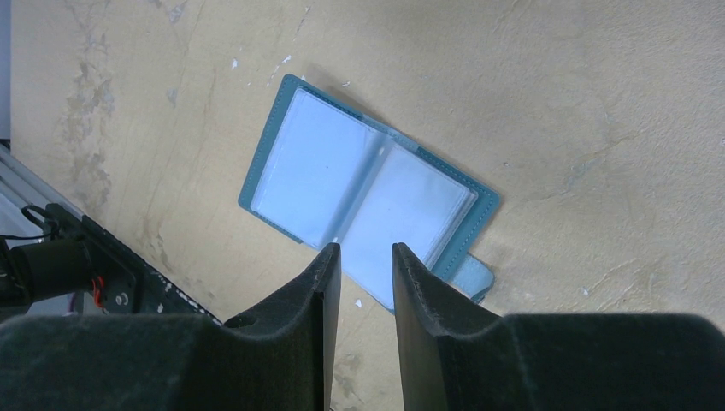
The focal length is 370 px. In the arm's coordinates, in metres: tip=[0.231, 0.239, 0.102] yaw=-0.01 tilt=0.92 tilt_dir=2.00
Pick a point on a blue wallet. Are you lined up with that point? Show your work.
Blue wallet: at (348, 186)
Going straight down, the gripper lands at: (434, 225)
Offset right in the image ≈ -0.058 m
Offset up in the image ≈ 0.023 m
Image right, in the arm's axes = (cos(yaw), sin(yaw)) = (cos(-0.01), sin(-0.01)) = (1.000, -0.010)
Image up, in the arm's axes = (-sin(yaw), cos(yaw)) = (0.010, 1.000)
Move = offset right × image right + offset up × image up = -0.058 × (1.000, -0.010) + 0.023 × (0.010, 1.000) = (-0.058, 0.024) m
New position = tip + move = (0.231, 0.239) + (-0.058, 0.024) = (0.173, 0.263) m
Length of the move = √((-0.058)² + 0.024²) = 0.063 m
Lined up (within 0.02 m)? 0.063 ≥ 0.02, so no
